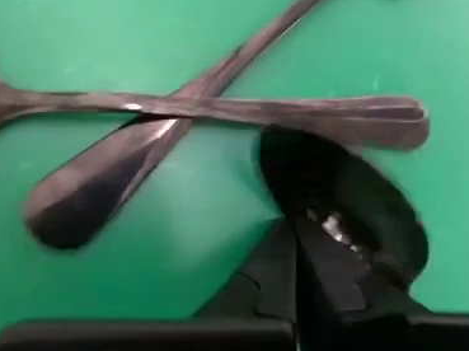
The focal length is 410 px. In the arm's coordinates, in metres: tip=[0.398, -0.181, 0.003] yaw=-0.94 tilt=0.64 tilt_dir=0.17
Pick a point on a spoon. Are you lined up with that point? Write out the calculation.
Spoon: at (89, 188)
Going straight down, the gripper lands at: (276, 237)
Offset right in the image ~ -0.050 m
Offset up in the image ~ 0.010 m
Image right, in the arm's axes = (cos(yaw), sin(yaw)) = (cos(-0.94), sin(-0.94)) = (0.590, -0.808)
Image up, in the arm's axes = (-sin(yaw), cos(yaw)) = (0.808, 0.590)
Move = offset right * image right + offset up * image up = -0.050 * (0.590, -0.808) + 0.010 * (0.808, 0.590) = (-0.021, 0.046) m
New position = tip + move = (0.398, -0.181) + (-0.021, 0.046) = (0.377, -0.135) m
Distance to move = sqrt((-0.021)**2 + 0.046**2) = 0.051 m
Lined up (within 0.02 m)? 0.051 >= 0.02, so no
